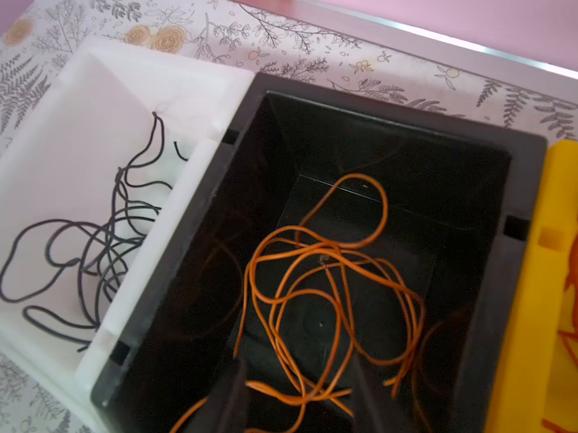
lateral move to align with the black bin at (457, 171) ... Right by 68 millimetres.
remaining gripper advance to the black bin ... 51 millimetres.
